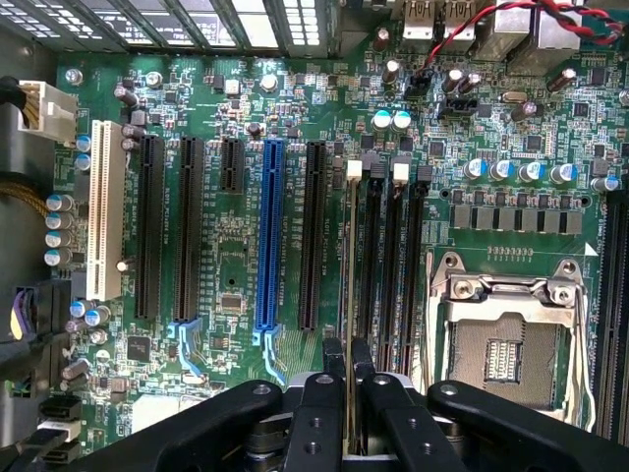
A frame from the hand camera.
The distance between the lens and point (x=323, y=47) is 7.0 inches.
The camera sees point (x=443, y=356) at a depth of 7.3 inches.
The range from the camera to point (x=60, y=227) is 7.5 inches.
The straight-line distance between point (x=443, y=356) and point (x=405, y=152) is 3.9 inches.
